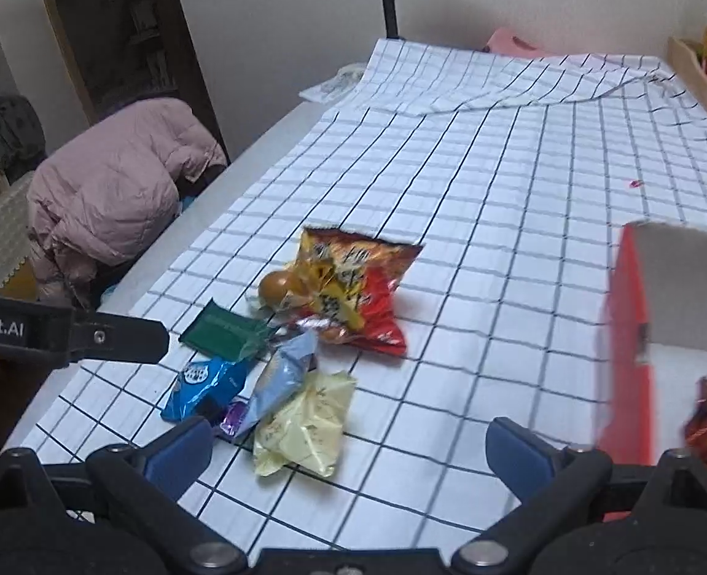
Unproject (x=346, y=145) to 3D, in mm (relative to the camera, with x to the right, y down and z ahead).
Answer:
(-11, -211, 656)

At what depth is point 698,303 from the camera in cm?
27.1

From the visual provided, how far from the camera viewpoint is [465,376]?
32.7 centimetres

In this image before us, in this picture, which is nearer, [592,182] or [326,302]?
[326,302]

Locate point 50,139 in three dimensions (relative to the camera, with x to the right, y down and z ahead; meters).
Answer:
(-1.387, -0.704, 1.694)

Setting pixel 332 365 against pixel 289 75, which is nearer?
pixel 332 365

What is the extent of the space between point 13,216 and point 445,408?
1869 mm

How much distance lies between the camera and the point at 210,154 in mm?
1112

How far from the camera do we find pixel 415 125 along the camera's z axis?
0.676 meters

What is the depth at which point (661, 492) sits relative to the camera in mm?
64

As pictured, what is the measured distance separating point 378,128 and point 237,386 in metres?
0.504

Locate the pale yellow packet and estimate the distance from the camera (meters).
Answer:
(305, 419), 0.276 meters

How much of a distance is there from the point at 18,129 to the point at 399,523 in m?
2.068

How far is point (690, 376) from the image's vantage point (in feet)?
0.918

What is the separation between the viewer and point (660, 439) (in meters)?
0.251

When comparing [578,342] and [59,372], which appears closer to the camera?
[578,342]

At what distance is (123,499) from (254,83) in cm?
132.4

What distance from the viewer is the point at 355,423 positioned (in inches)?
12.32
